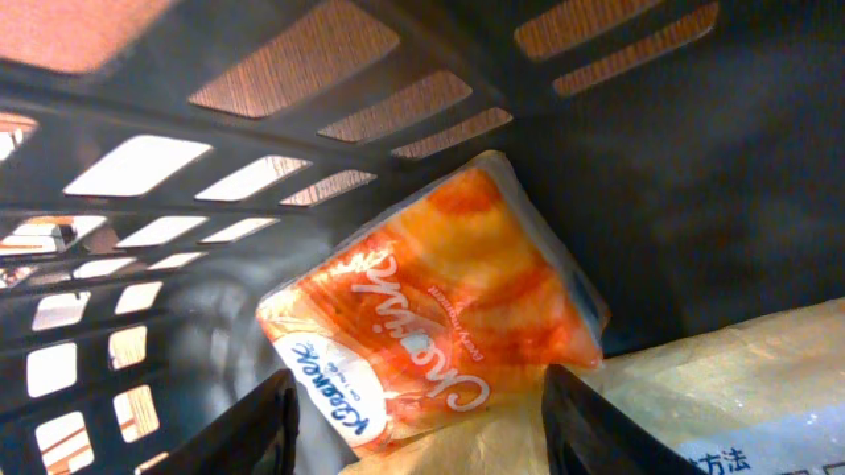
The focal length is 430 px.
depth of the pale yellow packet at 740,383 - 7.3 cm
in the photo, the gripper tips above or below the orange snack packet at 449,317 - below
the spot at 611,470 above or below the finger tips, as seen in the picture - below
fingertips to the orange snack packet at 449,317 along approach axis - 0.6 cm
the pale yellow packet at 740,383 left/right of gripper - right
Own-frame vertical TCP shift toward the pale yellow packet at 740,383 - up
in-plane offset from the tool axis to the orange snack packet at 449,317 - right by 0.7 cm, up by 1.6 cm
